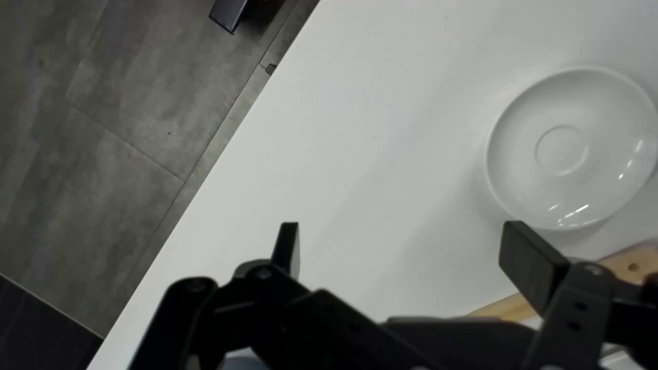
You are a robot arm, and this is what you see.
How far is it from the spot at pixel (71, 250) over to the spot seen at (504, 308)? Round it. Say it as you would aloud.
One hundred forty-two centimetres

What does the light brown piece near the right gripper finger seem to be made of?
It seems to be made of wood.

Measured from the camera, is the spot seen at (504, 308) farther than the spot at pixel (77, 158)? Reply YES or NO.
NO

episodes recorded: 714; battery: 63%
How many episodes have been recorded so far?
714 episodes have been recorded.

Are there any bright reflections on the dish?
Yes, there are a few bright glints of light on its lower right side.

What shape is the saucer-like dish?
It is round, with a circular ring at its centre.

